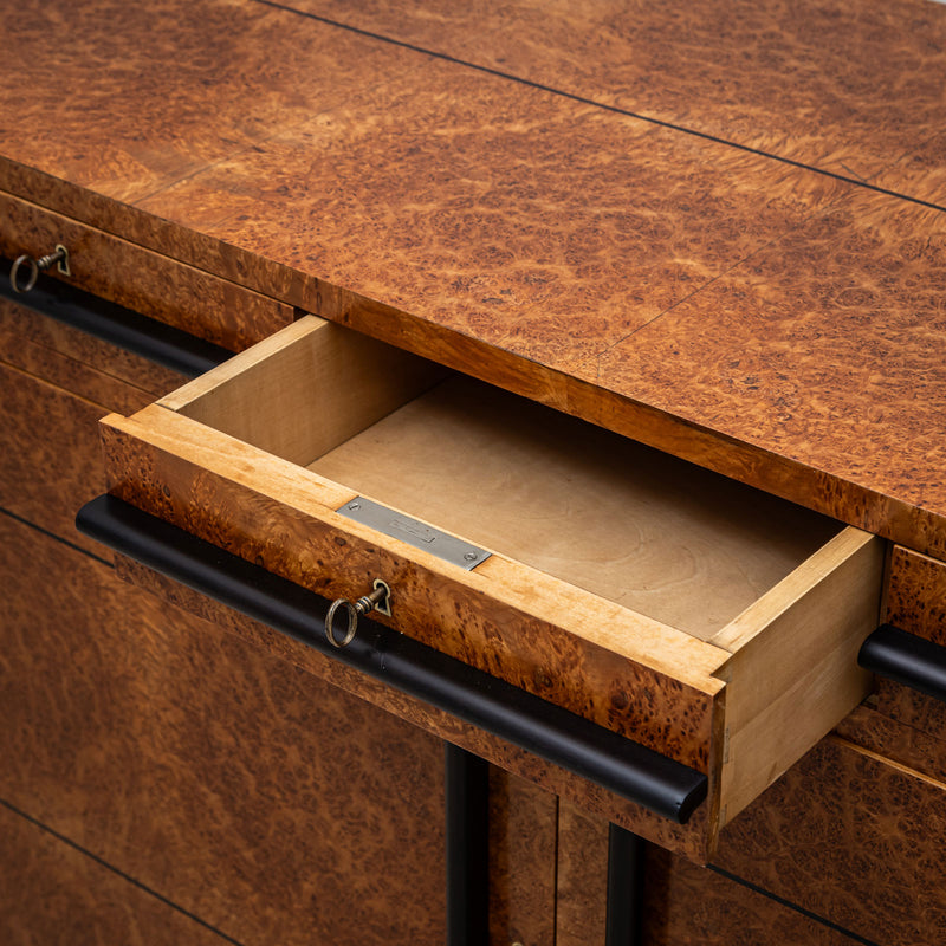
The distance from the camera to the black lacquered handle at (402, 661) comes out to 1.43m.
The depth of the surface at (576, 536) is 1.57m.
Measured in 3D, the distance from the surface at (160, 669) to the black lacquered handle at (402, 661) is 0.57m.
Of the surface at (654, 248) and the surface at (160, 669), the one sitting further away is the surface at (160, 669).
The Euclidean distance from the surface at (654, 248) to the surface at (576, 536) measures 0.21m.
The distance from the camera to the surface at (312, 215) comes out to 1.69m.
